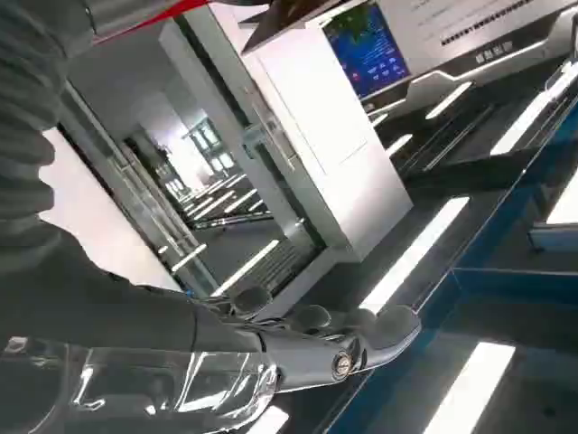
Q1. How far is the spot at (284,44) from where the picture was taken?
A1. 368.9 cm

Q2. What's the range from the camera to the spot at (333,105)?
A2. 401.9 cm

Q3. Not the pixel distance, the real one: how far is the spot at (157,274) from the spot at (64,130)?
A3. 133.6 cm

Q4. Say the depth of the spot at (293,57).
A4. 374.0 cm

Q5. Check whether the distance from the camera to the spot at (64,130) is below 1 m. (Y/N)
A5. N

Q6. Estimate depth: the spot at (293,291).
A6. 412.0 cm

